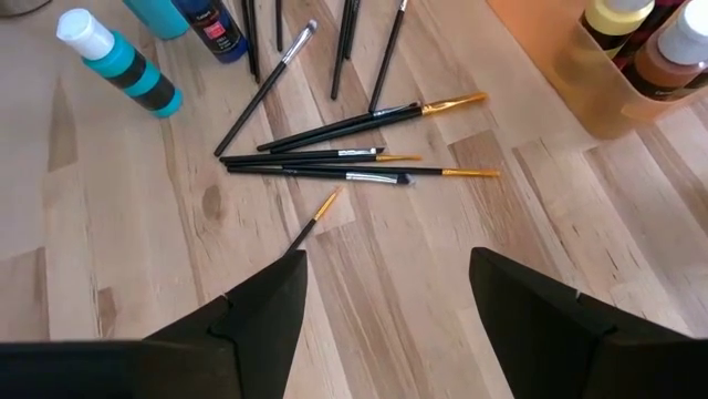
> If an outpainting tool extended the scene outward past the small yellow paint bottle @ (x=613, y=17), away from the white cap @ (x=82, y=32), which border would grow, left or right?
Right.
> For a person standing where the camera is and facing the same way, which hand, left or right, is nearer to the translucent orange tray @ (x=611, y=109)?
Right.
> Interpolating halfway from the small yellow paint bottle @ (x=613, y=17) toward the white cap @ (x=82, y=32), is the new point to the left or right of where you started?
Left.
